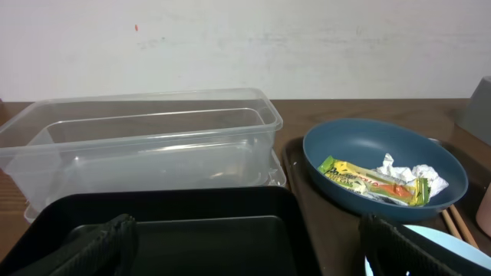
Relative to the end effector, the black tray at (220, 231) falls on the left.
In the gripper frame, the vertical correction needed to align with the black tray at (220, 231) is fifteen centimetres down.
